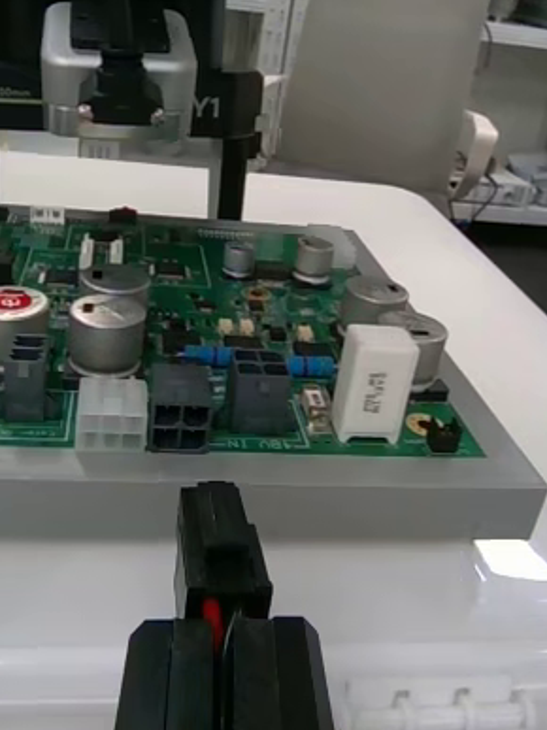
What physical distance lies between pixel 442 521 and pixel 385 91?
5.581 feet

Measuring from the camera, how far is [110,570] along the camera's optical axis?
0.523ft

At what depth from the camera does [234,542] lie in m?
0.116

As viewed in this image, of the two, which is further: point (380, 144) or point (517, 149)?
point (517, 149)

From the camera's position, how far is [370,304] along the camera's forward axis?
0.642 ft

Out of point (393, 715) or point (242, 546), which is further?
point (393, 715)

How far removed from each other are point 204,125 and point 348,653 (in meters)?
0.180

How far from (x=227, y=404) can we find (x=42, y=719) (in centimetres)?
8.8

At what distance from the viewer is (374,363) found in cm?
15.6

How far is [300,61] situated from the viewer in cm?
170.4

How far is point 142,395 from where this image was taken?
15.3 centimetres

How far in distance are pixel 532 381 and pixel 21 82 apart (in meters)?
0.410

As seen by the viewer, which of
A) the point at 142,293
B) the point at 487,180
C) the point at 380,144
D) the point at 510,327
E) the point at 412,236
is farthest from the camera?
the point at 487,180

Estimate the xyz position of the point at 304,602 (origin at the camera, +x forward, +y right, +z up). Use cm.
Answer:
(17.0, 0.7, -5.3)

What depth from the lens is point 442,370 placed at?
0.202 metres

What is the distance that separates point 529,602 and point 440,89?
1711 millimetres

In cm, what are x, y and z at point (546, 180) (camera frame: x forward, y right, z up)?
(287.4, 106.1, 72.4)

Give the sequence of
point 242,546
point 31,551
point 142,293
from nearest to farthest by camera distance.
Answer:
point 242,546 → point 31,551 → point 142,293

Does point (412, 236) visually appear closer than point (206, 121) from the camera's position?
No

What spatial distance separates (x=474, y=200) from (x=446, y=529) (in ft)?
9.297

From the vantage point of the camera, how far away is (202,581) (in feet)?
0.362

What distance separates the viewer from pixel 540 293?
8.521 feet

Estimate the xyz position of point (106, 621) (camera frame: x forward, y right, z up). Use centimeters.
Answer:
(16.4, -3.6, -5.6)
